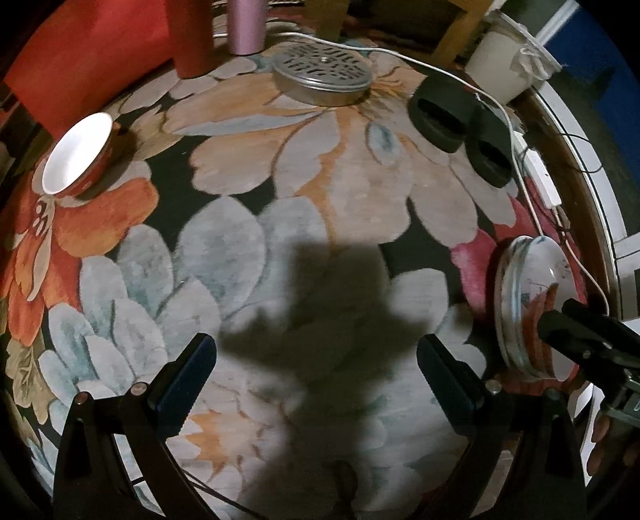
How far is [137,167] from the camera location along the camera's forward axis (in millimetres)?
197

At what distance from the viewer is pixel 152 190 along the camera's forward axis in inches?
7.73

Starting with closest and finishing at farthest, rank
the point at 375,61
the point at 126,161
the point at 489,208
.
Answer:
the point at 126,161 → the point at 489,208 → the point at 375,61

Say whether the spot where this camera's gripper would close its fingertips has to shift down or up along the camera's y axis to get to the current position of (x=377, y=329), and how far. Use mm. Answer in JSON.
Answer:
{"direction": "down", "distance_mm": 20}

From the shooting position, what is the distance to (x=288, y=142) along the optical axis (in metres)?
0.238

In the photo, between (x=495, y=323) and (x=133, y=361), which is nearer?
(x=133, y=361)

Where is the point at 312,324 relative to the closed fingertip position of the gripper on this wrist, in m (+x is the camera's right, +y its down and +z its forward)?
(-0.005, 0.012, 0.068)

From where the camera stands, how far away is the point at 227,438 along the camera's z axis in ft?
0.524

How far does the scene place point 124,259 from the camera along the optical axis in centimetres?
17.6

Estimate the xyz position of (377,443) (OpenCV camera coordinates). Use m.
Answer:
(0.054, 0.163, 0.181)

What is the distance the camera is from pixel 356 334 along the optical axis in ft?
0.668

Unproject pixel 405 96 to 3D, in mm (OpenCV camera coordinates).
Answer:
(137, -270, 306)

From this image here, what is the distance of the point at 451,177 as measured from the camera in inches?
10.85

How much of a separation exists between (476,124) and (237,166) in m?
0.349

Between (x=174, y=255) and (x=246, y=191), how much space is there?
0.291 feet

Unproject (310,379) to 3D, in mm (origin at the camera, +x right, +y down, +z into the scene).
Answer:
(-7, 92, 187)

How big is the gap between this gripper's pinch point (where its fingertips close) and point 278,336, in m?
0.072

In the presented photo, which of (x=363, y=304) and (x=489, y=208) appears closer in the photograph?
(x=363, y=304)

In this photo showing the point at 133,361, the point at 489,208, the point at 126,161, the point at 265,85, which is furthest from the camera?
the point at 489,208

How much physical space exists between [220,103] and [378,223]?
9.45 inches

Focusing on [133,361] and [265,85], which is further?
[265,85]

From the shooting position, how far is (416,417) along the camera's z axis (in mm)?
194

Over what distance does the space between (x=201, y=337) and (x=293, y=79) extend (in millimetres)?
280

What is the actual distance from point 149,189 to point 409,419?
340mm

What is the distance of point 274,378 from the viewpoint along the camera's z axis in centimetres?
18.2

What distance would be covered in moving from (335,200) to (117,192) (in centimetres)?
23.4

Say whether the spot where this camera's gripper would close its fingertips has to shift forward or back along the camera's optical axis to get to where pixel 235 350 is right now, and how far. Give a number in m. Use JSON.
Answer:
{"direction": "forward", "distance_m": 0.051}
